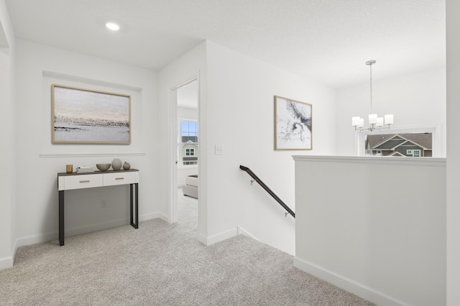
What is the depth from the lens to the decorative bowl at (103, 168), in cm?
307.6
